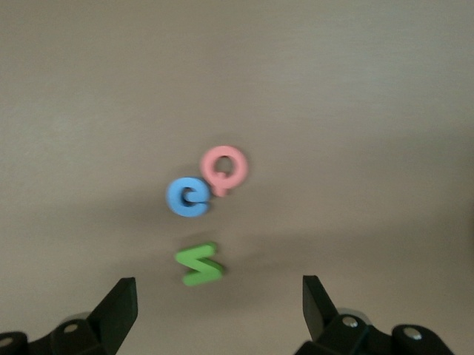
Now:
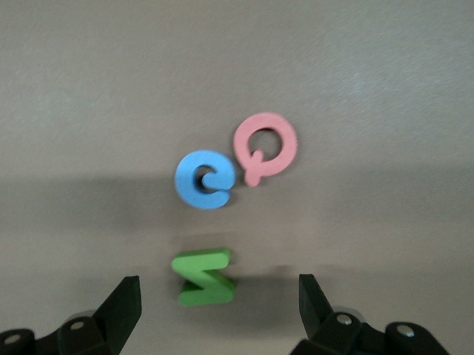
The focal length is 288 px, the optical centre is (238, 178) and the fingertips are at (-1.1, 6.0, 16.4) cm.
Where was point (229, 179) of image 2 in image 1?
[205, 194]
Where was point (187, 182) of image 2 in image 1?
[175, 200]
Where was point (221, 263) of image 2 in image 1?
[210, 253]
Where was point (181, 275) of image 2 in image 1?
[182, 264]
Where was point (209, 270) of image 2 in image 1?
[201, 258]
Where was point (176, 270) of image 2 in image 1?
[178, 261]
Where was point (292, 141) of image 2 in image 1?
[243, 163]
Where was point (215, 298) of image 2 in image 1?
[210, 278]
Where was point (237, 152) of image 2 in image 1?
[206, 175]
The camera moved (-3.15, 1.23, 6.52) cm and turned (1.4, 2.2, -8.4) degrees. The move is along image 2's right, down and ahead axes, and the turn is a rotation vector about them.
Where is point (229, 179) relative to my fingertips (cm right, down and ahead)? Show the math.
Same point in image 1: (205, 194)
Lens distortion: small
With the camera's turn undone = (205, 194) rotated by (-1.4, -2.2, 8.4) degrees = (191, 195)
Disparity in x = 191 − 229 = -38 px
Pixels from centre = 191 − 238 = -47 px
Depth = (focal length × move right − pixels from centre × move ahead) ÷ disparity = (288 × (-3.15) − (-47) × 6.52) ÷ (-38) = (-907.2 − (-306.44)) ÷ (-38) = -600.76 ÷ (-38) = 15.8 cm
Right of the camera = (x − centre x) × depth ÷ focal length = (229 − 238) × 15.8 ÷ 288 = -0.5 cm
Down from the camera = (y − centre y) × depth ÷ focal length = (179 − 178) × 15.8 ÷ 288 = 0.1 cm
From the fingertips = (right, down, depth) − fingertips = (-0.5, 0.1, 15.8) − (-1.1, 6.0, 16.4) = (0.6, -5.9, -0.6) cm
Between the fingers? no
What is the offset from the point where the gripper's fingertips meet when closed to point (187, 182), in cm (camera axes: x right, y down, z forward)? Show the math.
Same point in image 1: (175, 200)
Lens distortion: small
With the camera's turn undone = (175, 200) rotated by (-1.4, -2.2, 8.4) degrees = (160, 197)
Disparity in x = 160 − 187 = -27 px
Pixels from centre = 160 − 238 = -78 px
Depth = (focal length × move right − pixels from centre × move ahead) ÷ disparity = (288 × (-3.15) − (-78) × 6.52) ÷ (-27) = (-907.2 − (-508.56)) ÷ (-27) = -398.64 ÷ (-27) = 14.8 cm
Right of the camera = (x − centre x) × depth ÷ focal length = (187 − 238) × 14.8 ÷ 288 = -2.6 cm
Down from the camera = (y − centre y) × depth ÷ focal length = (182 − 178) × 14.8 ÷ 288 = 0.2 cm
From the fingertips = (right, down, depth) − fingertips = (-2.6, 0.2, 14.8) − (-1.1, 6.0, 16.4) = (-1.5, -5.8, -1.6) cm
Between the fingers? no
